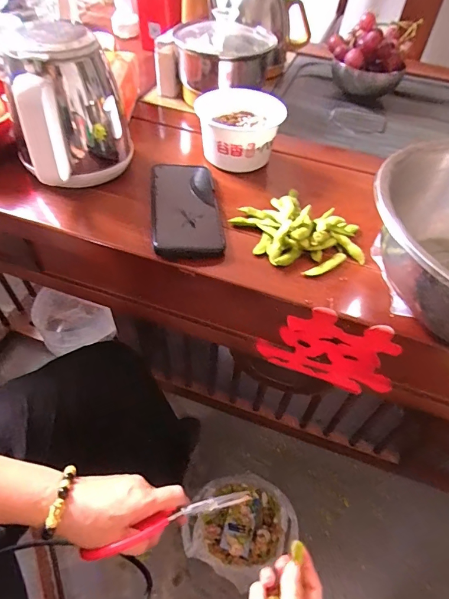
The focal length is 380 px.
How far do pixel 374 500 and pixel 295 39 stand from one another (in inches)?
42.19

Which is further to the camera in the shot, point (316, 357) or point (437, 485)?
point (437, 485)

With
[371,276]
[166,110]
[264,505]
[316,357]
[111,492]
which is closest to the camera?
[111,492]

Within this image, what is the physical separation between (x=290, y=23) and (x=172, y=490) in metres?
0.826

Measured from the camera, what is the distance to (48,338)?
1.001 m

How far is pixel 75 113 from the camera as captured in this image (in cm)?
52.4

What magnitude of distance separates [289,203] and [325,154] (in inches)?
6.73

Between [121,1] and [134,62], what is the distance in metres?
0.412

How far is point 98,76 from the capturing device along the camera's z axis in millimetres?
509

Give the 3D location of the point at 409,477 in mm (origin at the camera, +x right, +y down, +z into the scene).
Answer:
(471, 453, 954)

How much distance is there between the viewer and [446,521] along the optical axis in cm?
93.6

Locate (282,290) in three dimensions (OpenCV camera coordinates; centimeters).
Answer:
(5.9, -0.9, 38.1)

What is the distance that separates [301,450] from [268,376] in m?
0.297

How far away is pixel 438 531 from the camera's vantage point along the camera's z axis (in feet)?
3.058

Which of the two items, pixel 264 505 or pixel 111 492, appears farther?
pixel 264 505

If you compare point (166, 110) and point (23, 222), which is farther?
point (166, 110)

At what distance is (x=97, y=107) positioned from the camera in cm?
53.8

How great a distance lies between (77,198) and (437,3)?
1564mm

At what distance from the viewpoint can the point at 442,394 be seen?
429 mm

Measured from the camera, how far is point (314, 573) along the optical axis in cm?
35.8

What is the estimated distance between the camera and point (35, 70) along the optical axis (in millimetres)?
366

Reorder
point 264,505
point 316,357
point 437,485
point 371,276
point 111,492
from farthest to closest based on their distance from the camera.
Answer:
point 437,485, point 264,505, point 316,357, point 371,276, point 111,492

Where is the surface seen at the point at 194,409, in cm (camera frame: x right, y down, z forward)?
(-8.1, 29.8, 101.3)
